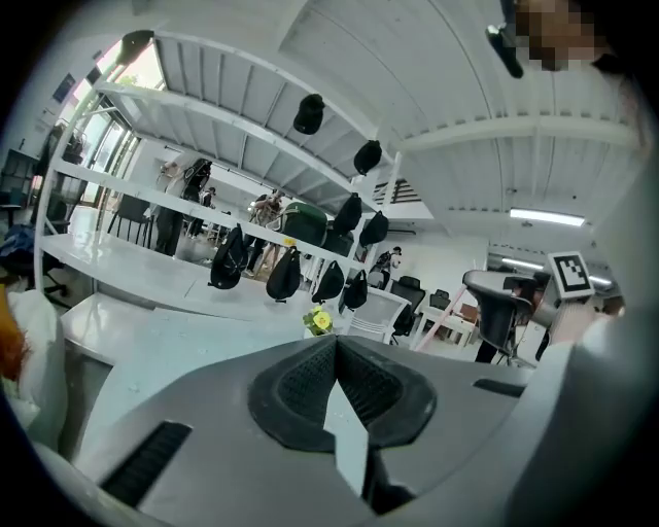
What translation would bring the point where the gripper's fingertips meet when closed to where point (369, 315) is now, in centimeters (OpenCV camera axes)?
(29.7, 39.2, 110.4)

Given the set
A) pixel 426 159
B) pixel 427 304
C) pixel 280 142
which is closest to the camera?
pixel 280 142

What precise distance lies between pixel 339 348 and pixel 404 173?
9.074 feet

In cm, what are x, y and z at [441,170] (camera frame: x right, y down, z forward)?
(177.2, -147.7, 200.2)

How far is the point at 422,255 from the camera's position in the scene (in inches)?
165.29

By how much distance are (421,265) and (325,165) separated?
3991 mm

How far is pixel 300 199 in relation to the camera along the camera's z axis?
1.342 metres

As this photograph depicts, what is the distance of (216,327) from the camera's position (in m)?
0.432

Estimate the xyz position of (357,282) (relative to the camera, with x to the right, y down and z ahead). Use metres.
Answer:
(0.173, 0.143, 1.019)

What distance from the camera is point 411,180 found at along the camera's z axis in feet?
7.476

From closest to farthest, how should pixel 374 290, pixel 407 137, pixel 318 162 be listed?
pixel 318 162
pixel 374 290
pixel 407 137

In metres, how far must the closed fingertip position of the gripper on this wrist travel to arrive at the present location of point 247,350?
0.445

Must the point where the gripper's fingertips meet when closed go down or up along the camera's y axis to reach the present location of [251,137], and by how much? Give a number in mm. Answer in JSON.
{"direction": "up", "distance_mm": 667}

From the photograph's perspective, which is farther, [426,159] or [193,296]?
[426,159]

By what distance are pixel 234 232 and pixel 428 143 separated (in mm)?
2288

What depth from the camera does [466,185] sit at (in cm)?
201.4

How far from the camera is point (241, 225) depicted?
0.585 m

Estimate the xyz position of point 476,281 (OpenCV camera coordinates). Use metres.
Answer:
(0.213, 0.030, 0.180)

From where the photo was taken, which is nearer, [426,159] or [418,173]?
[426,159]

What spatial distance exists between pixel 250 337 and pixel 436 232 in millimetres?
5003

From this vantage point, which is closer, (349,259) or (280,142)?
(280,142)

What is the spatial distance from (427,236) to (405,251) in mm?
836

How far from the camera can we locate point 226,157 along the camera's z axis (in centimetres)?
86.0

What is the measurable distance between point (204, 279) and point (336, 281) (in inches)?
30.92

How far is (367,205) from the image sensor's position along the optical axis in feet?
3.270

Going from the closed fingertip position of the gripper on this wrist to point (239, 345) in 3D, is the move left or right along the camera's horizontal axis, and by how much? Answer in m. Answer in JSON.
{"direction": "left", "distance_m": 0.293}

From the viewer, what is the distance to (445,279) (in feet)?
11.859
